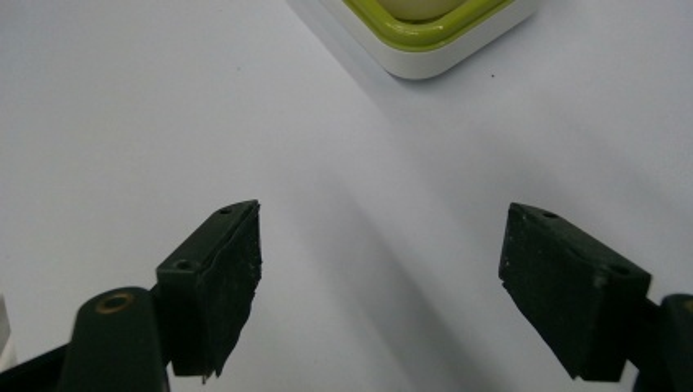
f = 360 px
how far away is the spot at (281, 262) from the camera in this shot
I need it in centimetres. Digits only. 15.9
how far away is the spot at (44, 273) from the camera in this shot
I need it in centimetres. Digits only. 18.1
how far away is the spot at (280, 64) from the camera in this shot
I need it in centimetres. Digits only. 20.0
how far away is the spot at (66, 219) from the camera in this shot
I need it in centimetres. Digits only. 19.0
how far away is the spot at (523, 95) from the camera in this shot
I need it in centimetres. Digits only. 16.7
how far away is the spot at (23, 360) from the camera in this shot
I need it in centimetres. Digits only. 16.6
